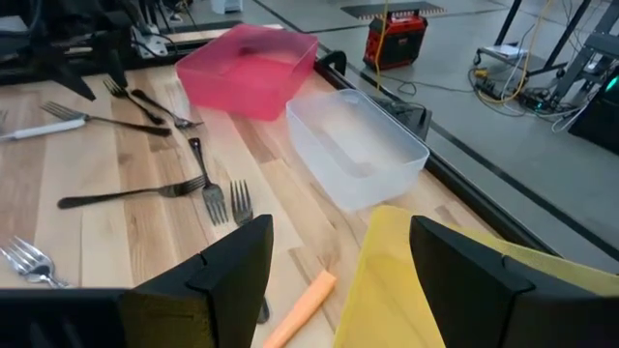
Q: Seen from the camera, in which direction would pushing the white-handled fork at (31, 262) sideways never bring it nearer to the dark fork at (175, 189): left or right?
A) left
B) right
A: A
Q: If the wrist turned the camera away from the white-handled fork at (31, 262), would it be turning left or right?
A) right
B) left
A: A
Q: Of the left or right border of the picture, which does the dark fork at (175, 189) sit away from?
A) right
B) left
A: A
